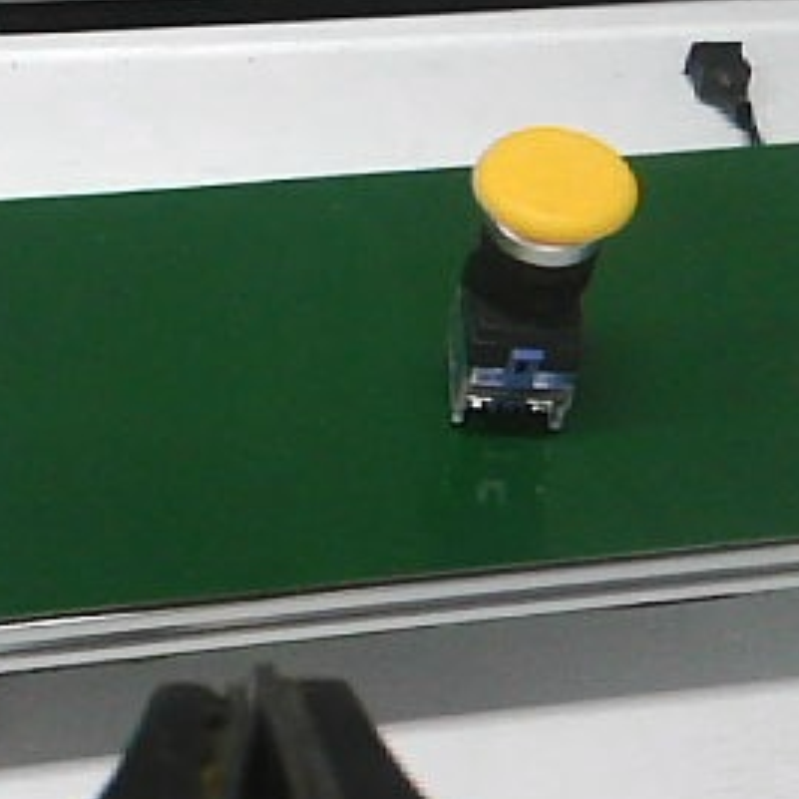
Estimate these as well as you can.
Not the length, the width: how wide is the yellow button?
Answer: 0.037 metres, roughly.
What is the depth value of the yellow button?
Answer: About 0.343 metres.
